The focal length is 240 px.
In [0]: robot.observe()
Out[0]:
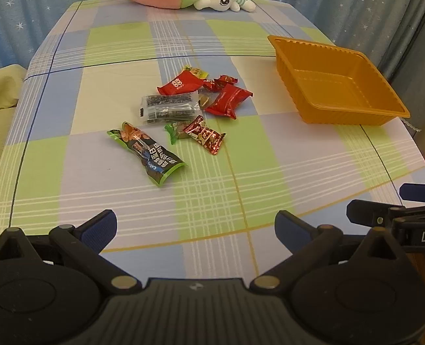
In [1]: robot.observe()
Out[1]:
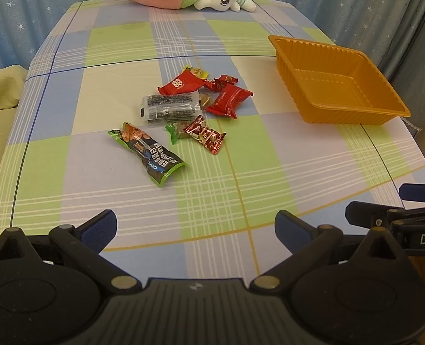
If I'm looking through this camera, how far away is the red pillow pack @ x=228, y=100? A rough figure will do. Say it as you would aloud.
Fourteen inches.
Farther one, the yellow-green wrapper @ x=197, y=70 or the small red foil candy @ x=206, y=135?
The yellow-green wrapper.
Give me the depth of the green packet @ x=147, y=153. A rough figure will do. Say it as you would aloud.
Twelve inches.
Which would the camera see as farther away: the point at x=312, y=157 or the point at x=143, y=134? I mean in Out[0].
The point at x=312, y=157.
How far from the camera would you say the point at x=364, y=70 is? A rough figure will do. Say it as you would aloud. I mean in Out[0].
Eighteen inches.
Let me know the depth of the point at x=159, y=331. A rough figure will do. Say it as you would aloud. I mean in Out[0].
Two inches.
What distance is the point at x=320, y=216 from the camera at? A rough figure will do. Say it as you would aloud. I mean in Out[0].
Twelve inches.
